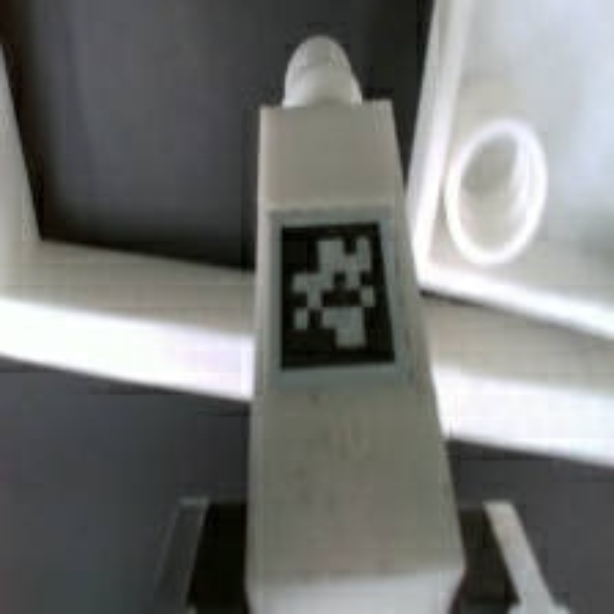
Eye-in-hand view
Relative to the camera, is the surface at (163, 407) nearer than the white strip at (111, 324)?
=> No
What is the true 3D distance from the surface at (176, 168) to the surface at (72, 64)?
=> 4.8 centimeters
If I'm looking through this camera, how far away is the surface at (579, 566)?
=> 24.5 centimeters
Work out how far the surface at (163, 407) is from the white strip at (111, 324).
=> 6.1 centimeters
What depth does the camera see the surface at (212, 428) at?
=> 24.5 centimeters
